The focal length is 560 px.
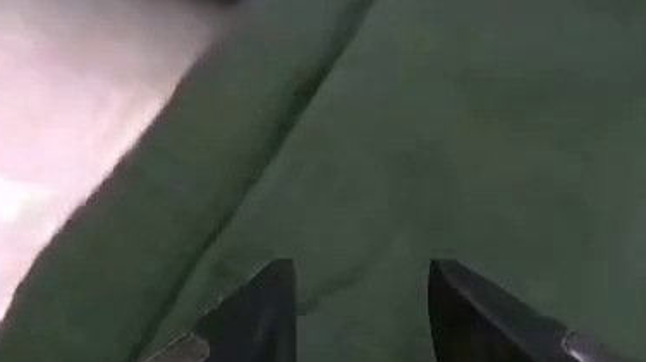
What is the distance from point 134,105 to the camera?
0.665 feet

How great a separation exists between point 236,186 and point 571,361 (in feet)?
0.281

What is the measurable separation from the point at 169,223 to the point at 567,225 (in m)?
0.108

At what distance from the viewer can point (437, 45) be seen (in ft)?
0.523

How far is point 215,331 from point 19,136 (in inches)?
5.51

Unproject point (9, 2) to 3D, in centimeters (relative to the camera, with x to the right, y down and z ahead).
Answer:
(-12.0, -6.8, 20.9)

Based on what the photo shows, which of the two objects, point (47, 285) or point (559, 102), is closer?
point (47, 285)

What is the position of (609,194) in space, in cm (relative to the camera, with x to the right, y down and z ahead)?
(8.2, 0.4, 16.2)

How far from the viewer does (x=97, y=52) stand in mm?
210

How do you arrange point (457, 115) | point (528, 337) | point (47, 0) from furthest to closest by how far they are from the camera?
point (47, 0) → point (457, 115) → point (528, 337)

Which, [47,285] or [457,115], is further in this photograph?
[457,115]

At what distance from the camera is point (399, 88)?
6.02 inches

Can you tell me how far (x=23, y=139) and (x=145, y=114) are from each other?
42 mm

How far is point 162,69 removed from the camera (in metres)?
0.218

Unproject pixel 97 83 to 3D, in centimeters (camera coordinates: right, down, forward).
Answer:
(-8.3, -3.6, 20.2)

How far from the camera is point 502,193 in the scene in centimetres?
15.4

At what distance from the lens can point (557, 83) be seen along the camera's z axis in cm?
16.6

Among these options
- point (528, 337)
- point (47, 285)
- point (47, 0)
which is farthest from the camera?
point (47, 0)

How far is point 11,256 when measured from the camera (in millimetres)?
156

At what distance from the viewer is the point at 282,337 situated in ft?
0.278

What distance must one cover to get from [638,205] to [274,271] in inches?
4.73

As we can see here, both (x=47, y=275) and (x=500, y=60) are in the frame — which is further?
(x=500, y=60)

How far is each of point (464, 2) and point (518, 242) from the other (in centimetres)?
7.1
